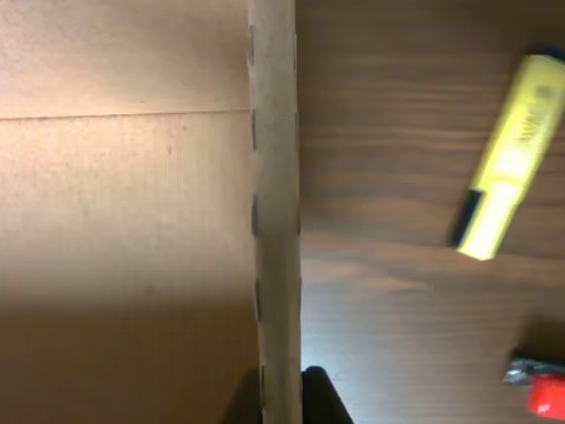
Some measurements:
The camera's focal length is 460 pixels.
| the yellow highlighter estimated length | 10.9 centimetres. |
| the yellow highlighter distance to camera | 23.9 centimetres. |
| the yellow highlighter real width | 2.8 centimetres. |
